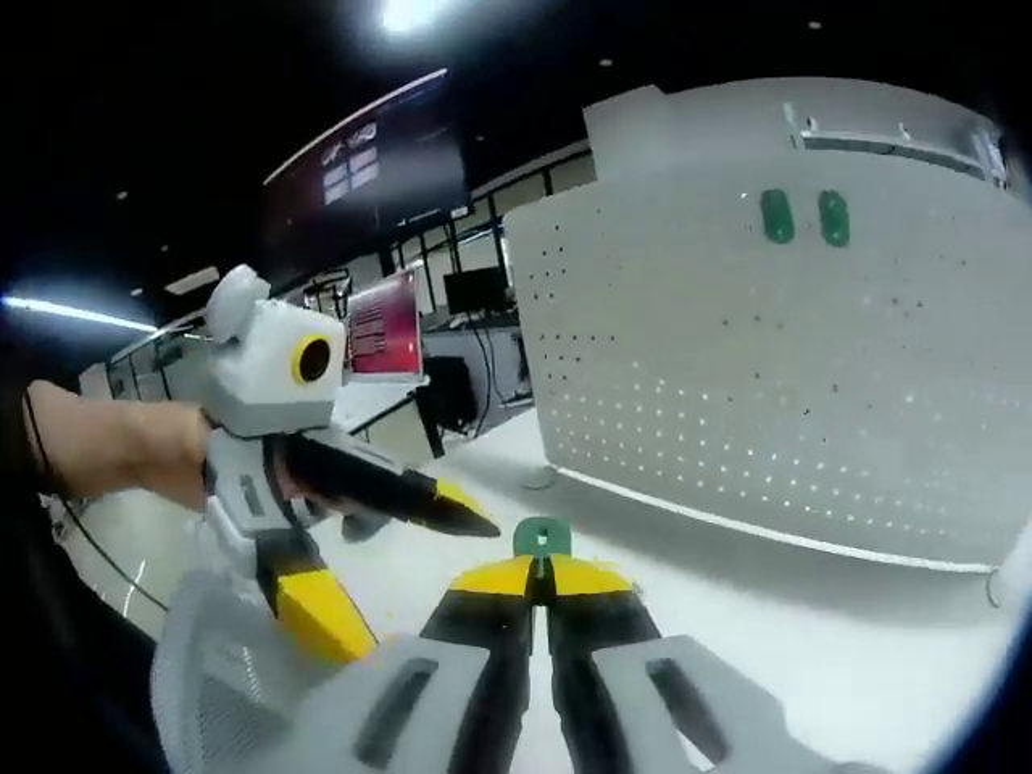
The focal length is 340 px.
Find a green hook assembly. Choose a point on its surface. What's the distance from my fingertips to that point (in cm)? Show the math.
Where the fingertips would meet: pixel (564, 535), depth ≈ 12.8 cm
Green hook assembly: pixel (544, 539), depth ≈ 13.5 cm
Ahead = object depth − fingertip depth = 13.5 − 12.8 = 0.7 cm
Right of the fingertips ≈ -0.8 cm
Down from the fingertips ≈ 0.5 cm
Straight-line distance = √(ahead² + right² + down²) = √(0.7² + (-0.8)² + 0.5²) = 1.2 cm
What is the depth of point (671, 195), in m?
0.247
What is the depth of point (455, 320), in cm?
290.8
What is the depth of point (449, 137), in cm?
47.9
